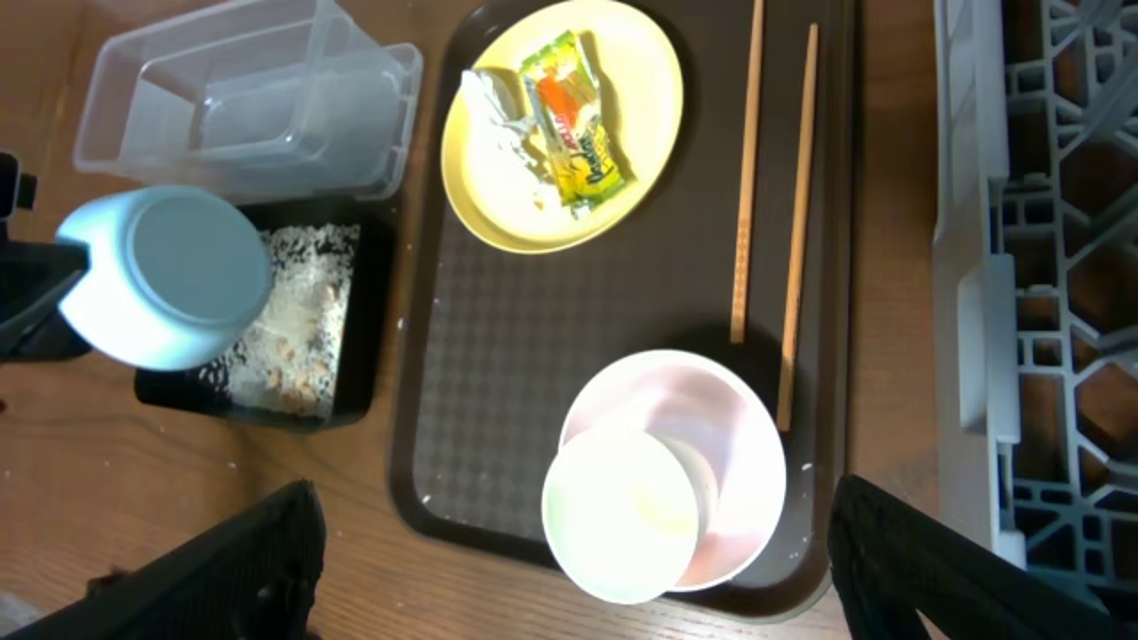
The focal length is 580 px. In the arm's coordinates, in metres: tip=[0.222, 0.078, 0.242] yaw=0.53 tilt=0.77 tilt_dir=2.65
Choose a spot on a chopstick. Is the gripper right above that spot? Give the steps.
Chopstick: pixel (811, 43)
Spot straight below the gripper: (763, 471)
Error right in the picture ≈ 0.039 m
Error up in the picture ≈ 0.243 m
Picture right, in the arm's axes = (cos(yaw), sin(yaw)) = (cos(0.53), sin(0.53)) = (0.863, 0.506)
Picture up, in the arm's axes = (-sin(yaw), cos(yaw)) = (-0.506, 0.863)
Move = error right × picture right + error up × picture up = 0.039 × (0.863, 0.506) + 0.243 × (-0.506, 0.863) = (-0.089, 0.229) m
Goal = tip + move = (0.222, 0.078) + (-0.089, 0.229) = (0.133, 0.307) m
Length of the move = √((-0.089)² + 0.229²) = 0.246 m
Lined up (within 0.02 m)? 0.246 ≥ 0.02, so no
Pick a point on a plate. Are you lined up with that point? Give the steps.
Plate: pixel (630, 52)
Spot straight below the gripper: (763, 471)
Error right in the picture ≈ -0.071 m
Error up in the picture ≈ 0.268 m
Picture right, in the arm's axes = (cos(yaw), sin(yaw)) = (cos(0.53), sin(0.53)) = (0.863, 0.506)
Picture up, in the arm's axes = (-sin(yaw), cos(yaw)) = (-0.506, 0.863)
Move = error right × picture right + error up × picture up = -0.071 × (0.863, 0.506) + 0.268 × (-0.506, 0.863) = (-0.197, 0.195) m
Goal = tip + move = (0.222, 0.078) + (-0.197, 0.195) = (0.025, 0.273) m
Length of the move = √((-0.197)² + 0.195²) = 0.277 m
Lined up (within 0.02 m)? 0.277 ≥ 0.02, so no
